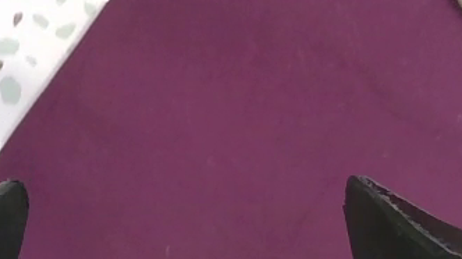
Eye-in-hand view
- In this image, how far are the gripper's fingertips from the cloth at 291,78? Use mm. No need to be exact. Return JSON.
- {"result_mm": 244}
